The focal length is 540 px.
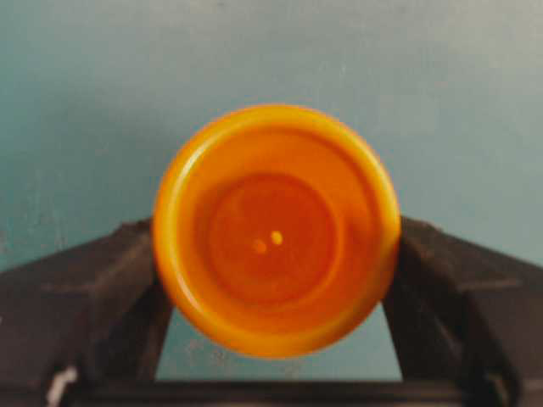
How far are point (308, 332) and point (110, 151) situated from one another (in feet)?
0.500

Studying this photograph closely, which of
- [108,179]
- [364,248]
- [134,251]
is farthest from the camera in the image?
[108,179]

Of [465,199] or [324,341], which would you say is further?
[465,199]

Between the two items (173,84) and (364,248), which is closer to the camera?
(364,248)

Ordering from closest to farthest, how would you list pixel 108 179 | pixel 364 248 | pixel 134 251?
pixel 134 251
pixel 364 248
pixel 108 179

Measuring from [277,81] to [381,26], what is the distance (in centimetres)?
5.7

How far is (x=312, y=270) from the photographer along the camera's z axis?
0.152m

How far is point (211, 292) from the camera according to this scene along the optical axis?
131 mm

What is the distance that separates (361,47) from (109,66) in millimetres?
117

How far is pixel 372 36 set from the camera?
25.4 centimetres

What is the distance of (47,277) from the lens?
9.0cm

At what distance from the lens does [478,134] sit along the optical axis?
25.1cm

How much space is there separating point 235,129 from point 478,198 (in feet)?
0.534

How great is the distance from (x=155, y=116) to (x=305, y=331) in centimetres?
15.2

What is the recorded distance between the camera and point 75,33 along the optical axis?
0.246m

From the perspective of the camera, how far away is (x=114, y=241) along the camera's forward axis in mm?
111

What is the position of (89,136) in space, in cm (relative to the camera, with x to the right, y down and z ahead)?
(-7.7, -2.9, 24.0)

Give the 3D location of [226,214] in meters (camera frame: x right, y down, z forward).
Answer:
(-0.010, 0.004, 0.154)

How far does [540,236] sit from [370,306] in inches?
6.38

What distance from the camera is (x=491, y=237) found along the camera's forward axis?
246mm

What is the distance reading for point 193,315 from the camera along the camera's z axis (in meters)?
0.118

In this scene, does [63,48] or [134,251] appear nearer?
[134,251]

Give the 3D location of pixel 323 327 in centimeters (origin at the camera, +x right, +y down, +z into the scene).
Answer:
(1.4, 2.8, 12.0)
